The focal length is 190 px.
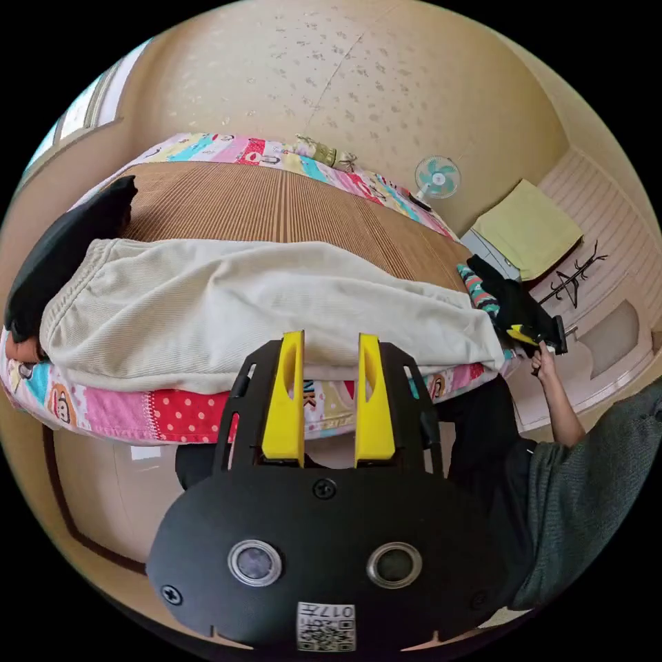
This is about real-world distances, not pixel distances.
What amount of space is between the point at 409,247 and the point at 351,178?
0.821m

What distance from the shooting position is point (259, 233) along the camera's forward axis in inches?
17.33

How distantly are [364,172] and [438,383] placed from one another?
1.829 metres

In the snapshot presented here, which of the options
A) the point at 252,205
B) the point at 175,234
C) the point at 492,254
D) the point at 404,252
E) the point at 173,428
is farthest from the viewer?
the point at 492,254

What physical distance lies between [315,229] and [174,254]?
1.338ft

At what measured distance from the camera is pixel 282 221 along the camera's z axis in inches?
19.67

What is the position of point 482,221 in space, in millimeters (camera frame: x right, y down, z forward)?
(1918, -1505, 1806)

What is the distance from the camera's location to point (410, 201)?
1419mm

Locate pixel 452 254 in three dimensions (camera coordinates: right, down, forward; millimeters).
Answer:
(732, -517, 1017)

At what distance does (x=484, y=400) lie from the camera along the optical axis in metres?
0.551

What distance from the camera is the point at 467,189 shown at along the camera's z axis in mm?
1533

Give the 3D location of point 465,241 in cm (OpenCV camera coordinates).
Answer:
(175.6, -128.4, 206.0)

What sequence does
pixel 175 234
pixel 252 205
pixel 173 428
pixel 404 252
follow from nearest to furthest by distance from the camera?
pixel 173 428
pixel 175 234
pixel 252 205
pixel 404 252

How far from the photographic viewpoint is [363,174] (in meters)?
1.298

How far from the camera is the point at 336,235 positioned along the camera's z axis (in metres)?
0.567

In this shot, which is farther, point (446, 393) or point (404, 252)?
point (404, 252)

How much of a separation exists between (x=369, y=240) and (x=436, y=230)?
91.6 cm

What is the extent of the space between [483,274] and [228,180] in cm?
120.2

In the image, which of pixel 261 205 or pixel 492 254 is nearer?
pixel 261 205

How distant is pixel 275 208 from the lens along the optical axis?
524 mm

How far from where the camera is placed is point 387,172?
1.426 m

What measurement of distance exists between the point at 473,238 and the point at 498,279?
1919 mm

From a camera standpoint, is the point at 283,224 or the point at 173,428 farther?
the point at 283,224
